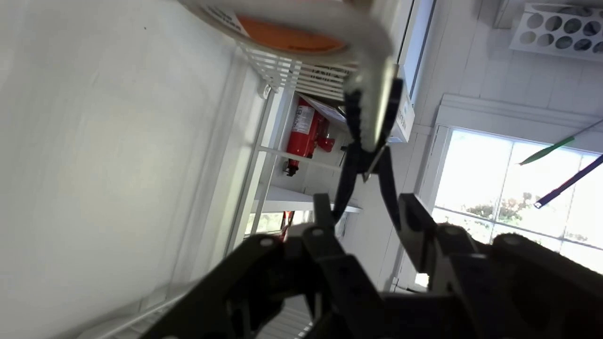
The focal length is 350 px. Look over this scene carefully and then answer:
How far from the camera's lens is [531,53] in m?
1.317

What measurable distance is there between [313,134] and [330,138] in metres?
0.135

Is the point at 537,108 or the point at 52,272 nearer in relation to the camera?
the point at 52,272

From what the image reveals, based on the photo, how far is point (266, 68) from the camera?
29.0 cm

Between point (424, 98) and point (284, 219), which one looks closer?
point (284, 219)

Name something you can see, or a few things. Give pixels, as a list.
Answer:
- pale blurred band (374,70)

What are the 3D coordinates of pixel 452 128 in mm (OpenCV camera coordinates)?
(587, -173, 1372)

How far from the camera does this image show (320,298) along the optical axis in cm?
10.3

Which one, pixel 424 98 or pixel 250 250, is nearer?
pixel 250 250

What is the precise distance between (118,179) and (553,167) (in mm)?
1520

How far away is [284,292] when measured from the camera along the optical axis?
11.9 centimetres

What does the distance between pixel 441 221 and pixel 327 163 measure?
20.37 inches

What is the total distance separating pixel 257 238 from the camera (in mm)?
118

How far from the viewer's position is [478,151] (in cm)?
137.3

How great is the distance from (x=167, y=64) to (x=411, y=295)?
17.8cm

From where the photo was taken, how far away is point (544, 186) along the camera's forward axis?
1304mm

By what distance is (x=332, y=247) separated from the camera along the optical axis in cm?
11.5

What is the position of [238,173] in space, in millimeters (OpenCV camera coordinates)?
(-63, 1, 327)
